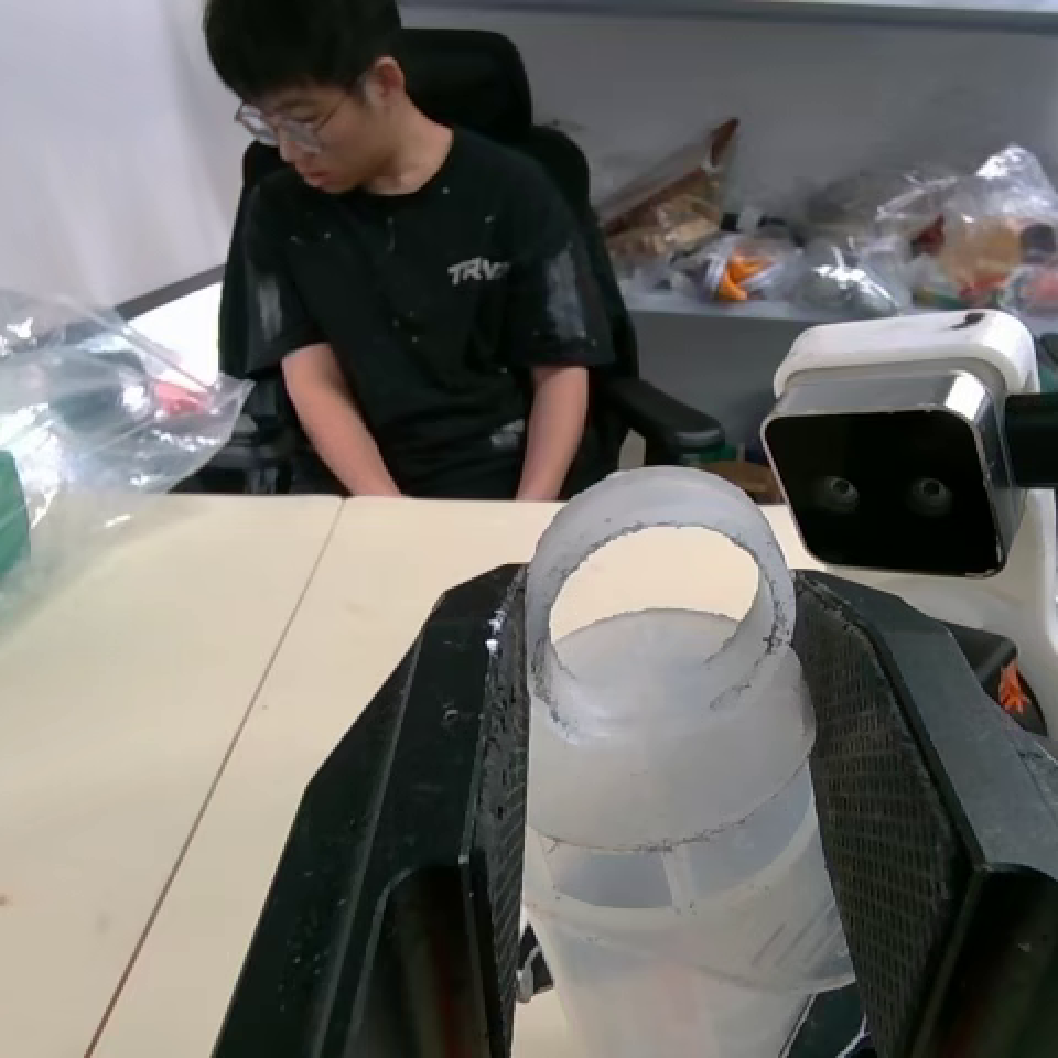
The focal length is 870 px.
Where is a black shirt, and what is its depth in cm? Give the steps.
Pixel: (448, 287)
Opposite edges: (251, 367), (593, 287)
Apparent size = sqrt((593 - 251)^2 + (367 - 287)^2) = 351 px
Actual size: about 43.4 cm
Distance from the camera = focal length * actual size / apparent size = 870 * 43.4 / 351 = 107.6 cm
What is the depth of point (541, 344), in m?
1.054
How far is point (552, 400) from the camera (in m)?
1.059
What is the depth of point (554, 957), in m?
0.123
